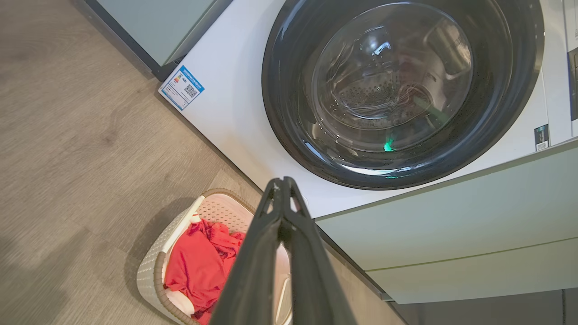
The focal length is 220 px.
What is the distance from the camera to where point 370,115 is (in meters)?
0.498

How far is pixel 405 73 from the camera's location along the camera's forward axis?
16.67 inches

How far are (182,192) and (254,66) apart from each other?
1.129 ft

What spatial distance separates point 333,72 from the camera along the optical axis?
1.491 feet

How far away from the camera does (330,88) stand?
47.5 centimetres

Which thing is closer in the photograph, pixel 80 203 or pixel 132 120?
pixel 80 203

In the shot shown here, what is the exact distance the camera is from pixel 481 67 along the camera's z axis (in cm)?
35.4

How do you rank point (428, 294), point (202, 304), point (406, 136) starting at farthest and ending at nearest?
point (428, 294) > point (406, 136) > point (202, 304)

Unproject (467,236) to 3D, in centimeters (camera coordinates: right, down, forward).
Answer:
(57.8, 26.0, 68.9)

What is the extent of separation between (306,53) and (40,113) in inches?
19.92

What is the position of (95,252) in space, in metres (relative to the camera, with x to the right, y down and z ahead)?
(-0.333, 0.168, 0.368)

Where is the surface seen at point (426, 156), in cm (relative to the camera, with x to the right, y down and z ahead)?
(30.3, 0.1, 47.8)

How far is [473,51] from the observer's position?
34.5cm

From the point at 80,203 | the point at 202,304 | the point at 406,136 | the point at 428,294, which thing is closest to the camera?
the point at 80,203

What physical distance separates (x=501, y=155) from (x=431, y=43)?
31.1 centimetres

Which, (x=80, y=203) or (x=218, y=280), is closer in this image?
(x=80, y=203)

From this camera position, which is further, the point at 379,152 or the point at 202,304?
the point at 379,152

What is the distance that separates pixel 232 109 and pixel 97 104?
28.8 centimetres

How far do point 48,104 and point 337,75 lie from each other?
0.567 m

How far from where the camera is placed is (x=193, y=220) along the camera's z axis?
477 mm

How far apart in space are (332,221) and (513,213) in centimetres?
51.4

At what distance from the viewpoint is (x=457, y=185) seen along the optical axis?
0.561 meters

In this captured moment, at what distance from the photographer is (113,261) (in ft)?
1.255
